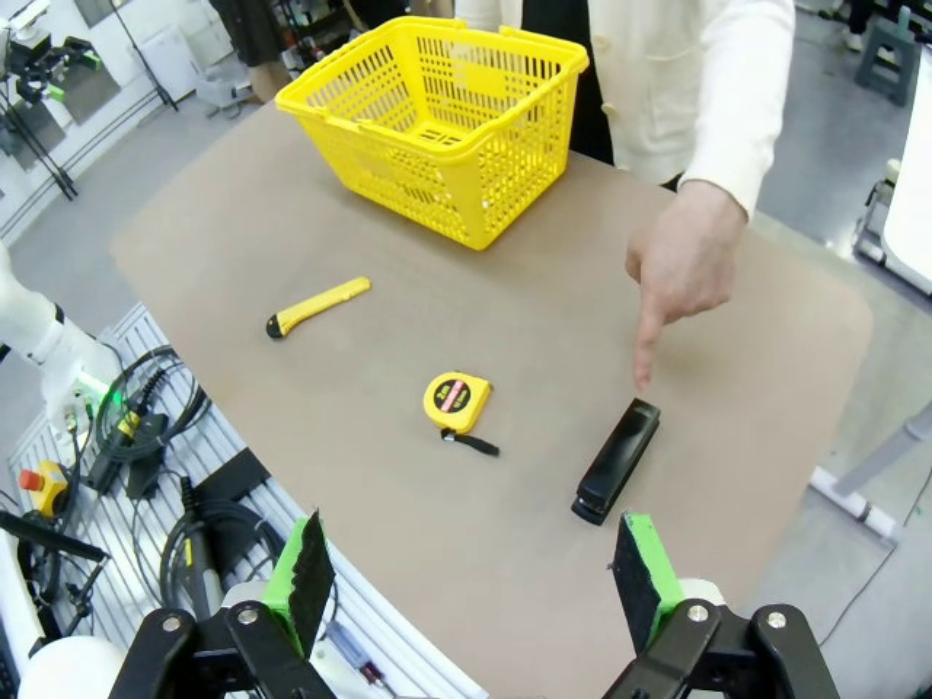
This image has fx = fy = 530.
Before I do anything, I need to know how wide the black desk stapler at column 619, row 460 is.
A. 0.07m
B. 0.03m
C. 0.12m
B

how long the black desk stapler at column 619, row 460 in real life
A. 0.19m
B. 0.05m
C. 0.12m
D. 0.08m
C

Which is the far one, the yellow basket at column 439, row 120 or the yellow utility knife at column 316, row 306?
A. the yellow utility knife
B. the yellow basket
B

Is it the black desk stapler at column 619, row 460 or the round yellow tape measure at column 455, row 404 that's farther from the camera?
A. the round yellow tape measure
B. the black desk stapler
A

